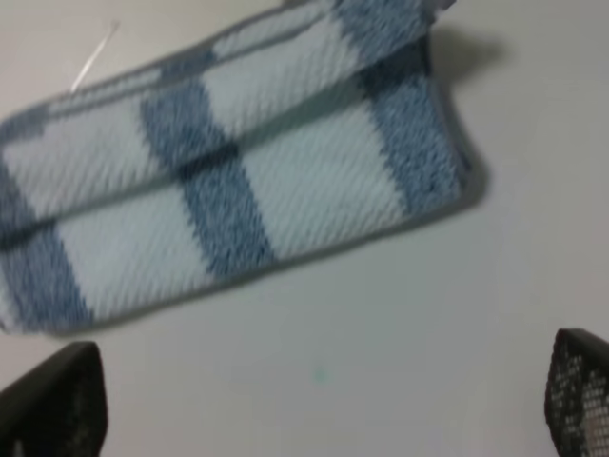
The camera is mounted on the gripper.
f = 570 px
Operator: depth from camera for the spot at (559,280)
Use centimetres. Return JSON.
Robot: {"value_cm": 39.0}
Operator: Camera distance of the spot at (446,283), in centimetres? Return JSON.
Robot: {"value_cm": 39.8}
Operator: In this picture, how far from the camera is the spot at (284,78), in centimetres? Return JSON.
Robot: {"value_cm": 34.1}
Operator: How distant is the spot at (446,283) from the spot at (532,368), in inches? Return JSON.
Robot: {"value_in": 3.1}
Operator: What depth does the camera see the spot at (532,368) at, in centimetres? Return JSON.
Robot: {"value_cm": 39.2}
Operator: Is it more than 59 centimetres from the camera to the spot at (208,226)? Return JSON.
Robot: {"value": false}
